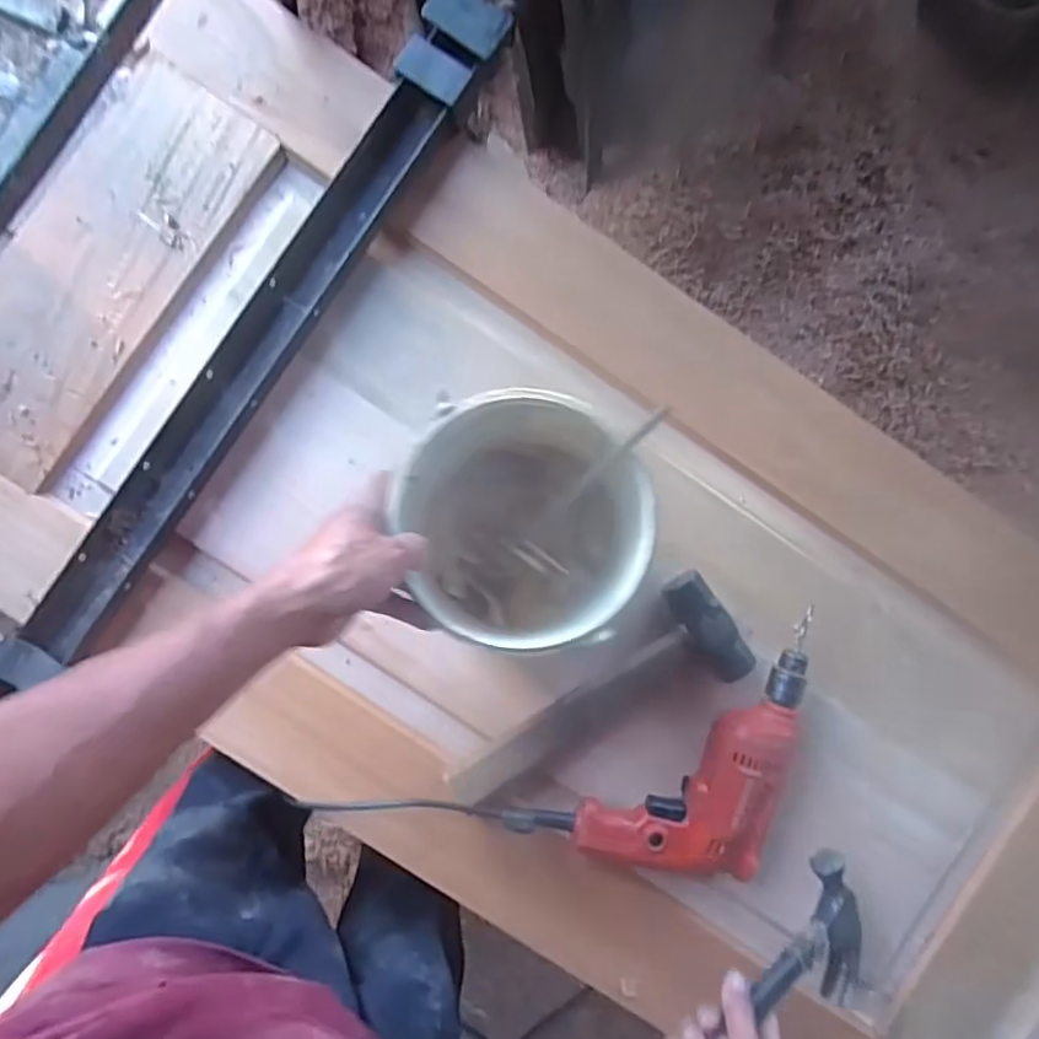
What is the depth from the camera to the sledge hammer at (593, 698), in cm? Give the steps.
Edge pixels: (446, 783), (741, 635)
Real size across the view ≈ 31.3 cm
Apparent size = √((741 - 446)² + (783 - 635)²) = 330 px
Focal length ≈ 690 px
Distance from the camera = focal length · real size / apparent size = 690 · 31.3 / 330 = 65.4 cm
